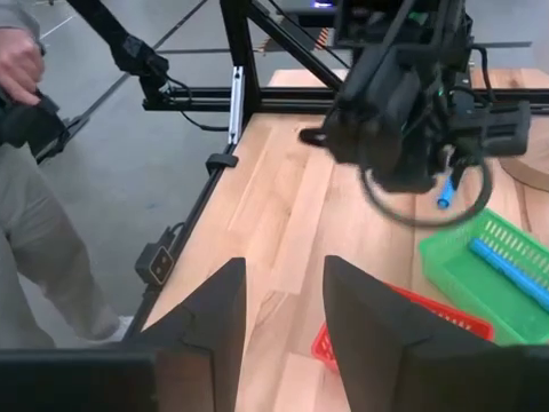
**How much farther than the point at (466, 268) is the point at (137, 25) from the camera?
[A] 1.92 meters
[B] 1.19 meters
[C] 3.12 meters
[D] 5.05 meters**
C

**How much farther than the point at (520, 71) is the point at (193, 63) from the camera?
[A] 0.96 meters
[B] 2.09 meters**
B

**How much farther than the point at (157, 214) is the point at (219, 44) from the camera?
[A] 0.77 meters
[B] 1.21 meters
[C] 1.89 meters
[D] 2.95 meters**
B

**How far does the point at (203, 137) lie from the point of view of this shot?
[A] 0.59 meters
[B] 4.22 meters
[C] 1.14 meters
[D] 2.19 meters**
D

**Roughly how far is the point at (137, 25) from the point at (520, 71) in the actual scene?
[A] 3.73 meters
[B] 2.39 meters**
A

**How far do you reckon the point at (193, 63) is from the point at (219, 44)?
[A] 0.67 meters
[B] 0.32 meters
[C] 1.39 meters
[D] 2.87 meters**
B

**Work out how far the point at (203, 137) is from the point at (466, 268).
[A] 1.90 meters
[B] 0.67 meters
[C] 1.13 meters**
A

